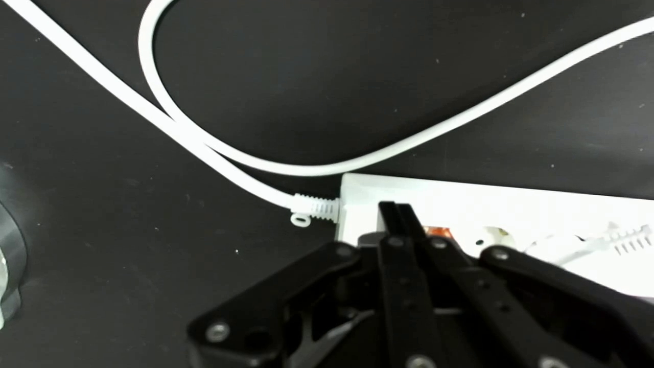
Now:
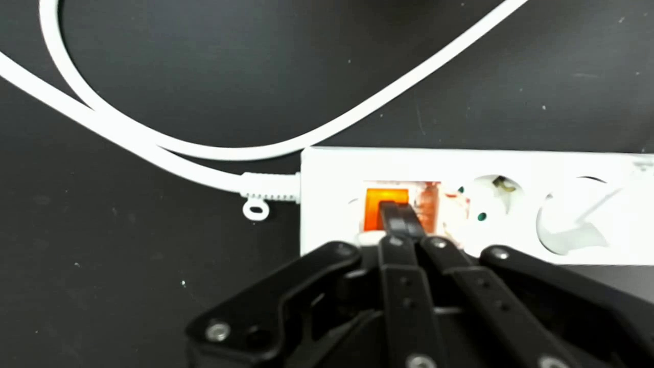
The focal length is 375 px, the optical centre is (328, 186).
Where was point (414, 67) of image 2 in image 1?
[450, 120]
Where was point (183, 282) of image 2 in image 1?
[236, 250]
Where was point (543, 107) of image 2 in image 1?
[552, 165]
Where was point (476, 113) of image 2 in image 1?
[494, 162]
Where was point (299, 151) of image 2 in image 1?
[341, 175]
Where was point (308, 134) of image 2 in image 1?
[350, 163]
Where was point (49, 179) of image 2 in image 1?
[138, 168]
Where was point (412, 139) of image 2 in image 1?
[436, 174]
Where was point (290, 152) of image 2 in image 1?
[333, 173]
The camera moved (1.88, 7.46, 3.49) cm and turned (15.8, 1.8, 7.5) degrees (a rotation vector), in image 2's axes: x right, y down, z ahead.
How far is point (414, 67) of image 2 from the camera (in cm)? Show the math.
Match in image 1: (450, 120)
Lens distortion: small
With the camera's turn undone = (450, 120) rotated by (-15.8, -1.8, -7.5) degrees = (433, 210)
Disparity in y = 210 − 67 = 143 px
Pixels from centre = 210 − 186 = 24 px
Depth = (focal length × move down − pixels from centre × move ahead) ÷ disparity = (375 × 7.46 − 24 × 3.49) ÷ 143 = (2797.5 − 83.76) ÷ 143 = 2713.74 ÷ 143 = 19.0 cm
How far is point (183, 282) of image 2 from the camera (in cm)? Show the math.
Match in image 1: (236, 250)
Lens distortion: small
With the camera's turn undone = (236, 250) rotated by (-15.8, -1.8, -7.5) degrees = (231, 380)
Disparity in y = 380 − 282 = 98 px
Pixels from centre = 380 − 186 = 194 px
Depth = (focal length × move down − pixels from centre × move ahead) ÷ disparity = (375 × 7.46 − 194 × 3.49) ÷ 98 = (2797.5 − 677.06) ÷ 98 = 2120.44 ÷ 98 = 21.6 cm
